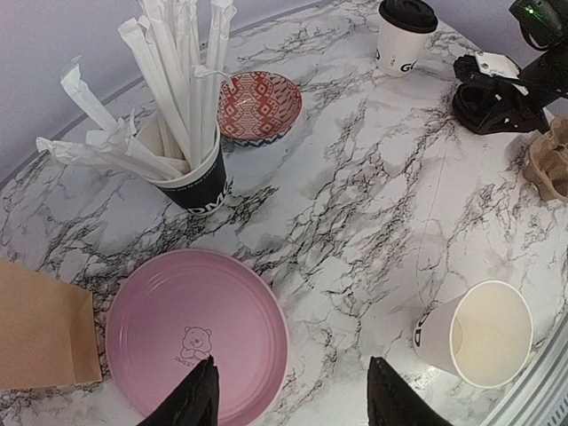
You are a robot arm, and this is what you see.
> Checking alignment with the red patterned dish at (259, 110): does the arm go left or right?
Left
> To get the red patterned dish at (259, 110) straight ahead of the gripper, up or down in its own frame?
Up
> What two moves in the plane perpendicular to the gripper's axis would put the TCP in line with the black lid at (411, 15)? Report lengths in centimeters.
16.5 cm to the right, 20.7 cm up
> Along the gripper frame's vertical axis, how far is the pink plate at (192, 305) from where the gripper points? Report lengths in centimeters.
12.2 cm down
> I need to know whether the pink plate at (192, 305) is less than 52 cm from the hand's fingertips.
Yep
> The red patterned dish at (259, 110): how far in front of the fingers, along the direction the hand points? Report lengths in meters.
0.352 m
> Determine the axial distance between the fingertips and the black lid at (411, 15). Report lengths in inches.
13.8 in
